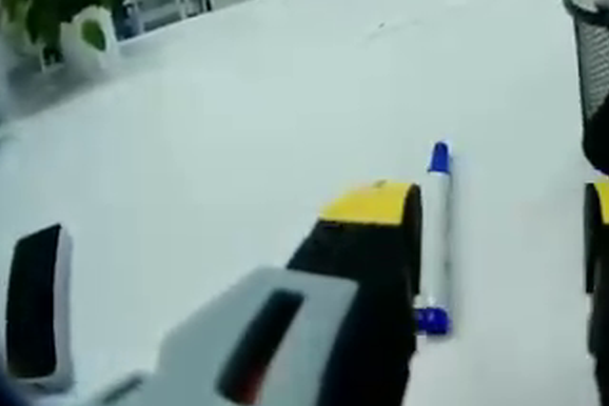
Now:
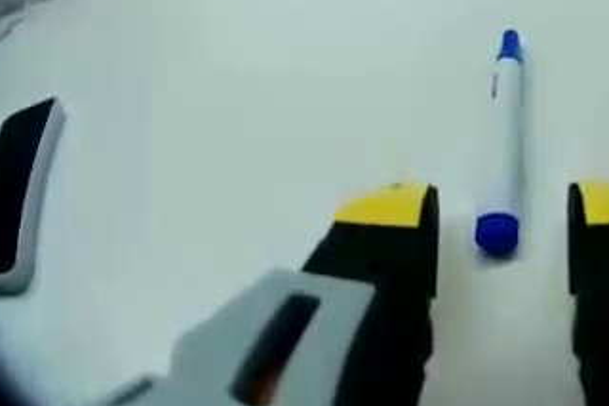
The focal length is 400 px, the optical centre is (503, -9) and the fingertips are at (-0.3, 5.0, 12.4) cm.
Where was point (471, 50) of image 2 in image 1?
[414, 148]
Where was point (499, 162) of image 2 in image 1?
[429, 268]
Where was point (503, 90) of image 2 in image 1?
[431, 206]
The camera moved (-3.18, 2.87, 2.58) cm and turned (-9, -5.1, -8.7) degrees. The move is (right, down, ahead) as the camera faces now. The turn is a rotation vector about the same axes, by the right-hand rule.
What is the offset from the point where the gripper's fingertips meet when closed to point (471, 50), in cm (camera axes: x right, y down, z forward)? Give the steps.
In image 1: (414, 148)
Lens distortion: too large to triangulate
Estimated depth ~ 22.9 cm
Right of the camera = (x - centre x) * depth / focal length = (471 - 503) * 22.9 / 400 = -1.8 cm
Down from the camera = (y - centre y) * depth / focal length = (50 - (-9)) * 22.9 / 400 = 3.4 cm
From the fingertips = (right, down, depth) - fingertips = (-1.8, 3.4, 22.9) - (-0.3, 5.0, 12.4) = (-1.5, -1.6, 10.5) cm
Between the fingers? no
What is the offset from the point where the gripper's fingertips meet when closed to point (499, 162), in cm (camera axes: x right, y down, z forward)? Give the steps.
In image 1: (429, 268)
Lens distortion: too large to triangulate
Estimated depth ~ 13.5 cm
Right of the camera ~ -0.2 cm
Down from the camera ~ 6.1 cm
From the fingertips = (right, down, depth) - fingertips = (-0.2, 6.1, 13.5) - (-0.3, 5.0, 12.4) = (0.1, 1.1, 1.1) cm
Between the fingers? maybe
